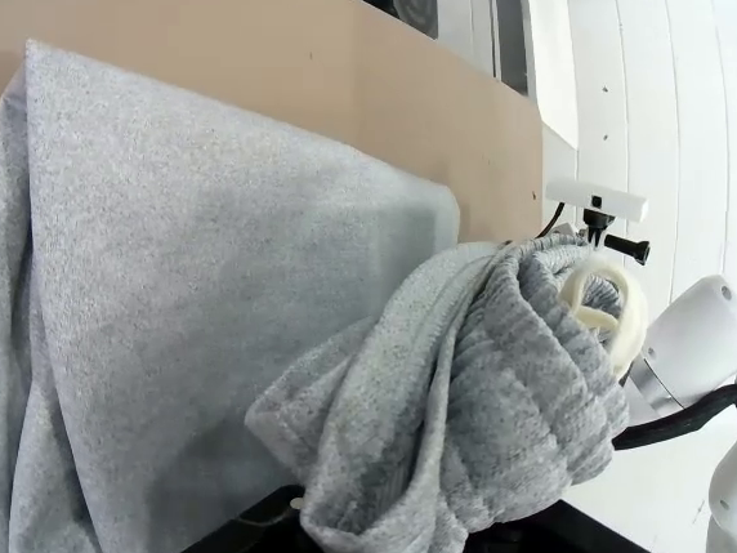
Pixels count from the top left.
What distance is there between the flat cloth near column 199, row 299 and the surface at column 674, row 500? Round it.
~208 cm
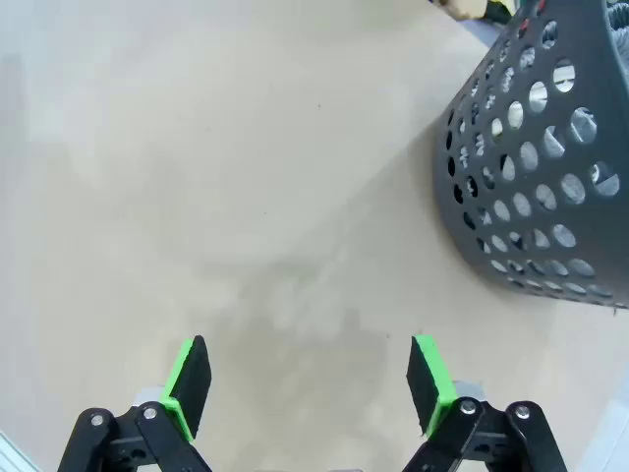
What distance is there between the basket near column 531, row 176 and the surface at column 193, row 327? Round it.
~22 cm
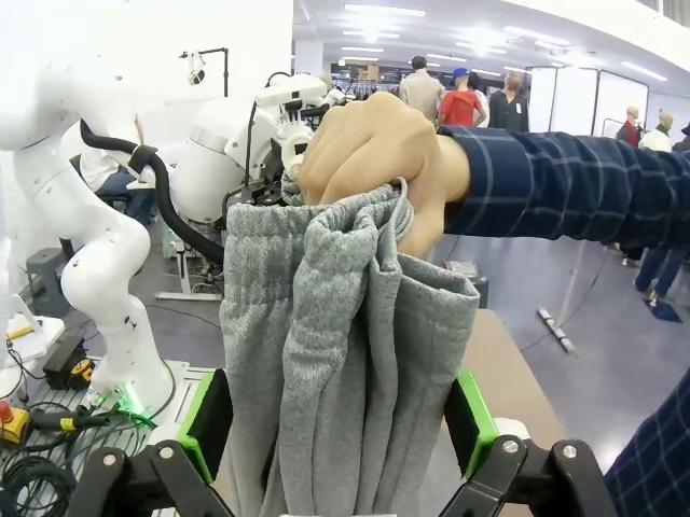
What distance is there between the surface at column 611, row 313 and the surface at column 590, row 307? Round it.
~19 cm
